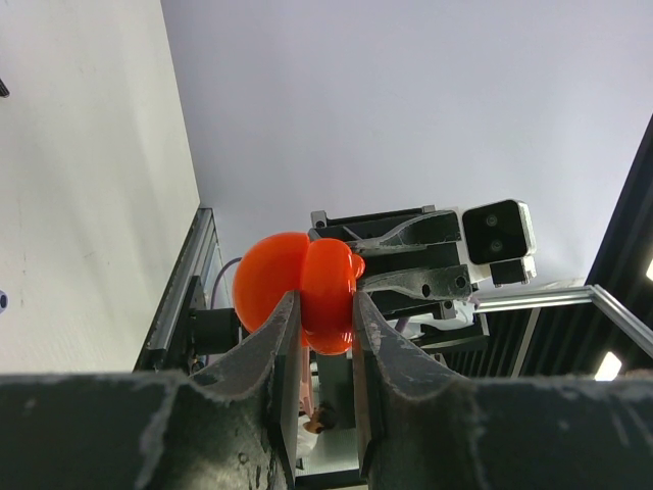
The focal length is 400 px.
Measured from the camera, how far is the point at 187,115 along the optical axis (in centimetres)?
69.4

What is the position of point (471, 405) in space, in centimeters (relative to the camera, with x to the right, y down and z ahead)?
(1.1, 1.3, 3.3)

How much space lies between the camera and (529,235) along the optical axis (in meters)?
0.27

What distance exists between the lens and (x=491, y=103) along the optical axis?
2.449 ft

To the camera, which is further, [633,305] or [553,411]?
[633,305]

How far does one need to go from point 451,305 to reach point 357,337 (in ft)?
0.64

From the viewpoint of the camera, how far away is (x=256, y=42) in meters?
0.65

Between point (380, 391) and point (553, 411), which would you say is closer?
point (553, 411)

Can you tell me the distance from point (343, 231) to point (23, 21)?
0.24m

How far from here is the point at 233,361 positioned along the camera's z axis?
8.2cm

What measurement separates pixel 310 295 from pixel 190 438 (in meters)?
0.11

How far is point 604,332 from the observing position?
2.42 meters

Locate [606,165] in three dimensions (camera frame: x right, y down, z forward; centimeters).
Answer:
(58.9, -16.8, 84.6)

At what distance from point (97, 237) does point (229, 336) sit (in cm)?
24.2

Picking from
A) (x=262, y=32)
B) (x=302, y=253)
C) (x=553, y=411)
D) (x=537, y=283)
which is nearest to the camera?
(x=553, y=411)

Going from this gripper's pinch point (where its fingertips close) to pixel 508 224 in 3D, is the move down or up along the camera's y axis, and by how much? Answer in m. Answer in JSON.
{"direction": "up", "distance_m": 0.033}

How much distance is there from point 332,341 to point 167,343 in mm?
367

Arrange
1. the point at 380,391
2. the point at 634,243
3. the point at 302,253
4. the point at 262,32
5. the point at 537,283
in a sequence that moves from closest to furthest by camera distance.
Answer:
1. the point at 380,391
2. the point at 302,253
3. the point at 262,32
4. the point at 537,283
5. the point at 634,243

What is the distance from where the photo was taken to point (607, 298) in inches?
40.13

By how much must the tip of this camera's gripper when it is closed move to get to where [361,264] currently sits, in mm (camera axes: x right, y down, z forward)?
(15, -10, 30)

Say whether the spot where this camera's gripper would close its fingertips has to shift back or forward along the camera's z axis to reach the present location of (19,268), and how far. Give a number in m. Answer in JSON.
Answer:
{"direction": "forward", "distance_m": 0.084}

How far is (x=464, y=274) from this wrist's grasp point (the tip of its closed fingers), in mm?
144

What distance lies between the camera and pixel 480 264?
28.8 centimetres

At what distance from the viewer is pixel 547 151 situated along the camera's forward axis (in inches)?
31.95

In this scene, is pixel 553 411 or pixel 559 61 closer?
pixel 553 411

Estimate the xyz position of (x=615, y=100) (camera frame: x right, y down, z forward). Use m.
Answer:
(0.555, -0.281, 0.770)

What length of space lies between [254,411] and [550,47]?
2.813 feet
